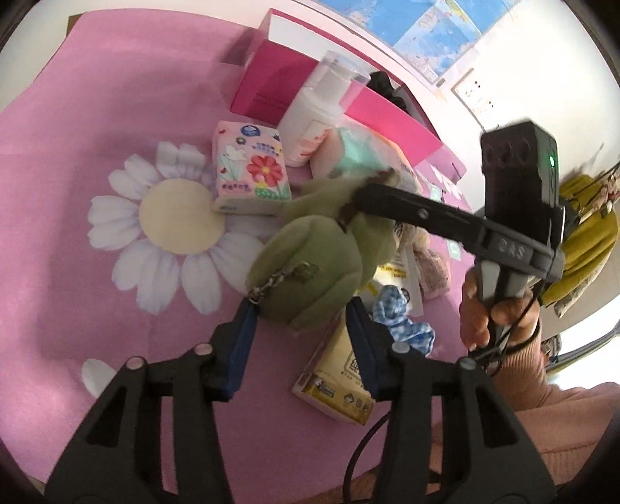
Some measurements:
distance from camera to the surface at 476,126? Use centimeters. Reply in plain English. Looking through the camera, the surface at 476,126 is about 45.1 centimeters away.
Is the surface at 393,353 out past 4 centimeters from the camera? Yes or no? Yes
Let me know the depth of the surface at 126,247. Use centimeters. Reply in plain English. The depth of the surface at 126,247 is 11.7 centimeters.
